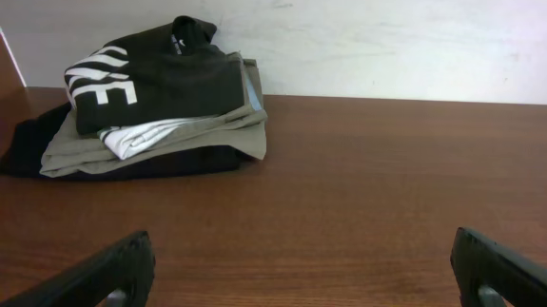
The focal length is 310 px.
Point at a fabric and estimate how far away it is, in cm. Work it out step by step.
Pixel: (159, 77)
Edges: (65, 85), (238, 59)
Size in the image = √((238 - 65)² + (85 - 59)²) = 175 px
Physical size ≈ 23.1 cm
Depth = focal length · physical size / size in the image = 310 · 23.1 / 175 = 40.9 cm
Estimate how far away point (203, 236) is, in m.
0.31
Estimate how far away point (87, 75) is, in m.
0.42
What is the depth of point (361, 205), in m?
0.36
